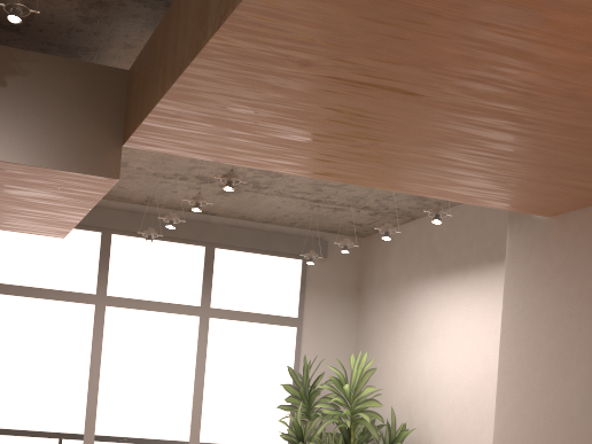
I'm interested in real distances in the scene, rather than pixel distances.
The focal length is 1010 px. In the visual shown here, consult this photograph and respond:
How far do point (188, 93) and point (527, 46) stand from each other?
1.48 metres

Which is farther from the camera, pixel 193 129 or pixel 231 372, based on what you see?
pixel 231 372

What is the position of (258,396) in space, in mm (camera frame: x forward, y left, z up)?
(9947, 372, -1725)

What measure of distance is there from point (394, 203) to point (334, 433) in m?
2.06

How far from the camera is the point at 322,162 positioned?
533cm

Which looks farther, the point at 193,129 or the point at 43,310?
the point at 43,310

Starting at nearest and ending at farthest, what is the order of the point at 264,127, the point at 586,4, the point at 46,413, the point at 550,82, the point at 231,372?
the point at 586,4, the point at 550,82, the point at 264,127, the point at 46,413, the point at 231,372

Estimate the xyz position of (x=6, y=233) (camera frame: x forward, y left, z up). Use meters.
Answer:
(9.36, 2.65, -0.11)

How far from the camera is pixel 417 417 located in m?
8.88

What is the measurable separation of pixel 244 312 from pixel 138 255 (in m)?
1.19

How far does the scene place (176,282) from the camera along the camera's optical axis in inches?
387

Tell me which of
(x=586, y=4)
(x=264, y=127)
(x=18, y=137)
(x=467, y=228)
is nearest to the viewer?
(x=586, y=4)

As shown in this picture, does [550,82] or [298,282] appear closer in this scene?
[550,82]

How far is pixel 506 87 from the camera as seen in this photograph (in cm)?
402

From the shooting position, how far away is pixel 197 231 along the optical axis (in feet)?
32.7

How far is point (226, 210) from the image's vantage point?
32.1ft

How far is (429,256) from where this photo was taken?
914 cm

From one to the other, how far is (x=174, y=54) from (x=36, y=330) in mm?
5582

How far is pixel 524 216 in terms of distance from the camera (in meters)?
6.44

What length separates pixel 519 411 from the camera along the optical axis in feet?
20.1

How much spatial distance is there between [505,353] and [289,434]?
3389 millimetres

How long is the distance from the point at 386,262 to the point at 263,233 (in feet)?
4.12

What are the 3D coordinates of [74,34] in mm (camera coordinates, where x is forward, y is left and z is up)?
(5571, 1175, 975)
